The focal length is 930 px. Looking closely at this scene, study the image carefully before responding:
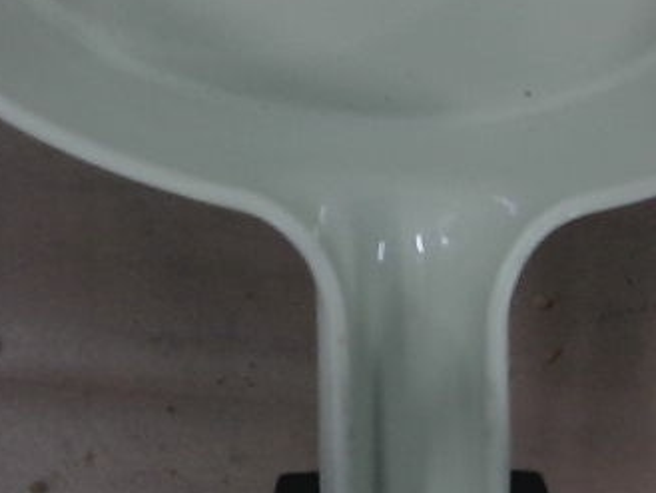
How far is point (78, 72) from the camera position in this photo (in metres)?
0.181

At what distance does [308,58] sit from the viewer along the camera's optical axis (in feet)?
0.656

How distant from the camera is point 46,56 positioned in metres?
0.178

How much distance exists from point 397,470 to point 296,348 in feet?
0.337

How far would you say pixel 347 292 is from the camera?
0.488 ft

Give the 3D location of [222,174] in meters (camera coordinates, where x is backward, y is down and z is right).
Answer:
(-0.156, -0.012, -0.018)

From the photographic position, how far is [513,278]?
0.145m

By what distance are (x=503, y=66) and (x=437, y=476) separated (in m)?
0.092

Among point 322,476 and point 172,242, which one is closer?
point 322,476

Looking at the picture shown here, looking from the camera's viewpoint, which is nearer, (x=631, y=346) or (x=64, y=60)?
(x=64, y=60)

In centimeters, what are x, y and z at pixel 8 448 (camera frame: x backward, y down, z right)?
(-25.2, 5.4, -8.5)

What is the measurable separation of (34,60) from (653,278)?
0.159 metres

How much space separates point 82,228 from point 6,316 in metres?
0.031

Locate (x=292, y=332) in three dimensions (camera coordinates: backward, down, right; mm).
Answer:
(-243, 22, -9)

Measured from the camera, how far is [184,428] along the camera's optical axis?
0.250m

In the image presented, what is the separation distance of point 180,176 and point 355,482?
0.181 feet

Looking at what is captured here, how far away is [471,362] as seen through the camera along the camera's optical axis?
0.143 meters

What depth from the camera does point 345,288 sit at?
0.488ft

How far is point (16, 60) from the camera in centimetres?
16.6

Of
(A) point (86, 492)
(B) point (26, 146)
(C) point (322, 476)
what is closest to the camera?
(C) point (322, 476)

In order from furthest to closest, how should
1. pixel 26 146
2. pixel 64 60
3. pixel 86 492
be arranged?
pixel 86 492
pixel 26 146
pixel 64 60

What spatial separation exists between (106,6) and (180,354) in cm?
9.3

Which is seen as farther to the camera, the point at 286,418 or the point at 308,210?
the point at 286,418
